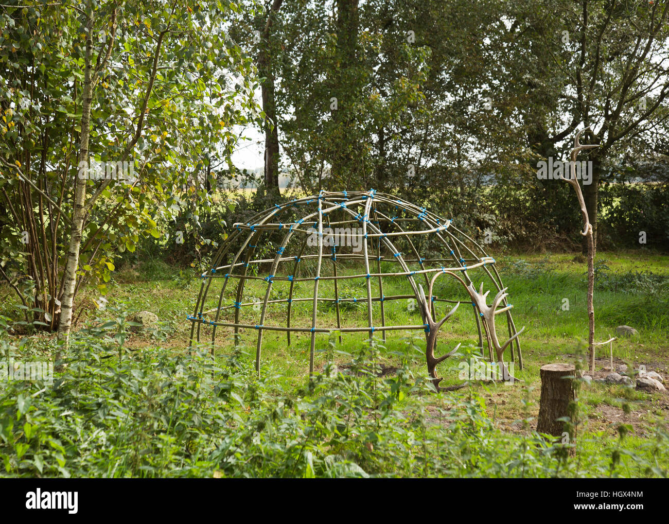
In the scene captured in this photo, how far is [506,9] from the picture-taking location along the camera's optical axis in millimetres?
11953

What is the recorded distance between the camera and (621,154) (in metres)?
14.2

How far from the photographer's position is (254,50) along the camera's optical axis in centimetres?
1144

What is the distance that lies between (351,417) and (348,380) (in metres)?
0.35

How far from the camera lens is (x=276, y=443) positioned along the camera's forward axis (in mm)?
2545

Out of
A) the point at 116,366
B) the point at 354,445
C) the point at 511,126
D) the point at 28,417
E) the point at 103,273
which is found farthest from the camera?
the point at 511,126

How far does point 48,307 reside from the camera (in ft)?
20.6

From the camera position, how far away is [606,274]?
1027 centimetres

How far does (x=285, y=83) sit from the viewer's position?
37.9ft

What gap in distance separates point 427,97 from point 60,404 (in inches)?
478

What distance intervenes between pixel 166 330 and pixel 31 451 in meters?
4.43

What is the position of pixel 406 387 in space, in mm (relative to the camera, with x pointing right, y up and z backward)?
(426, -746, -2943)

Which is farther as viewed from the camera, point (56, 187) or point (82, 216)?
point (56, 187)

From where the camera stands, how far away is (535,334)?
707cm

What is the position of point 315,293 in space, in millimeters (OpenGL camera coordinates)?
(-165, -277, -4352)

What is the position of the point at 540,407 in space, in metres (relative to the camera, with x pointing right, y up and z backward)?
(1.53, -1.08, -3.68)

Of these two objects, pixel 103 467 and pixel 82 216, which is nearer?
pixel 103 467

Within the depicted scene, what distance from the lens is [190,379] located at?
284cm

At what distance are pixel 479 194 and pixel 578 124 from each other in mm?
3572

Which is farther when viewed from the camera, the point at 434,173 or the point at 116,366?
the point at 434,173

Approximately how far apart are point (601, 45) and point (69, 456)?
11.9 m

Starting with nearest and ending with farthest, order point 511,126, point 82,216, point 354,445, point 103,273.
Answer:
point 354,445, point 82,216, point 103,273, point 511,126

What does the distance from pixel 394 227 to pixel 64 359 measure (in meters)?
10.2
